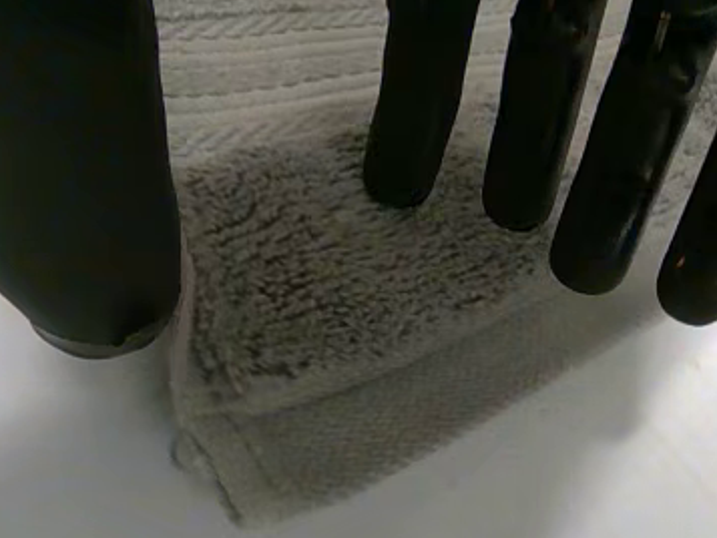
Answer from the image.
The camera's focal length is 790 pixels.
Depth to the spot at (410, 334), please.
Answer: About 14.8 cm
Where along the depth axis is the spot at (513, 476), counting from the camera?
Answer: About 13.5 cm
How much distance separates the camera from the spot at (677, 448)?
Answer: About 15.4 cm
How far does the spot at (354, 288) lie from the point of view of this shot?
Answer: About 15.1 cm
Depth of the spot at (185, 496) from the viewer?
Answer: About 11.4 cm
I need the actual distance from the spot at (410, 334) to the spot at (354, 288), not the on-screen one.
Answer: About 1.4 cm
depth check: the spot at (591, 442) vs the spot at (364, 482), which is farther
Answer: The spot at (591, 442)
